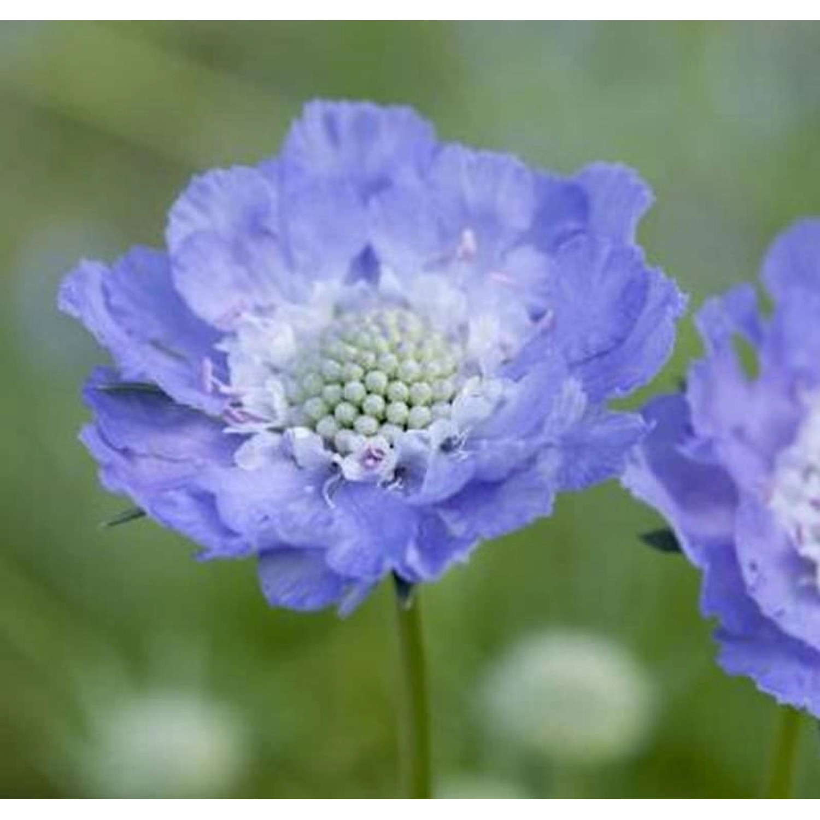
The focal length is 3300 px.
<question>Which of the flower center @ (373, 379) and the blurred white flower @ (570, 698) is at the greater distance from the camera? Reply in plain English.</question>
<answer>The blurred white flower is the farther one.</answer>
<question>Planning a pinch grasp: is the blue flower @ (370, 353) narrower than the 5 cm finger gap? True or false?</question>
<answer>False</answer>
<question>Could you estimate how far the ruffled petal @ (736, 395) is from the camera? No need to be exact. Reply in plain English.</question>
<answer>Around 37 cm.</answer>
